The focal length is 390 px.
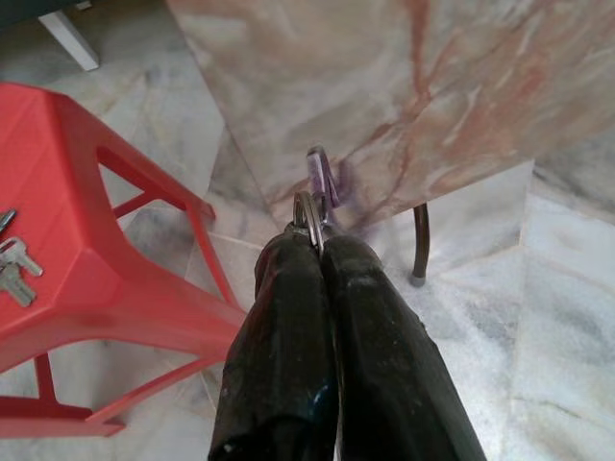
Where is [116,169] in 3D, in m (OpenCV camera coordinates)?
(-0.259, -0.079, 0.530)

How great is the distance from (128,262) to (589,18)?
436 mm

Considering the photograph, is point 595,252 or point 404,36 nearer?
point 404,36

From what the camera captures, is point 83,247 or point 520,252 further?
point 520,252

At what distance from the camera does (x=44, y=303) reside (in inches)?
11.58

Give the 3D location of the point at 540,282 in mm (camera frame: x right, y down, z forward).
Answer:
(423, 101, 700)

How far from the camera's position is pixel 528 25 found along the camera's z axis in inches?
10.59

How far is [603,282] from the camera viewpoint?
687mm

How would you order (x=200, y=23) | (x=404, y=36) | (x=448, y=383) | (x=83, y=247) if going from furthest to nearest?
(x=83, y=247) → (x=404, y=36) → (x=200, y=23) → (x=448, y=383)

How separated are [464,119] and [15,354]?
1.385ft

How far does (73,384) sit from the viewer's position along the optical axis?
29.59 inches

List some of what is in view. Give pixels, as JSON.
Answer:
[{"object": "purple carabiner", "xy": [319, 183]}]

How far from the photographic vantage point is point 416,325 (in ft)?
0.206

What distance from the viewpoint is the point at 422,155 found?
14.77 inches

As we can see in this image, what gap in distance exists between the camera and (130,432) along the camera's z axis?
0.700 metres

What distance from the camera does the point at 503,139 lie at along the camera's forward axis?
412 mm

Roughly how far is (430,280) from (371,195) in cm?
37.6

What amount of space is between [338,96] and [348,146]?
0.060 m
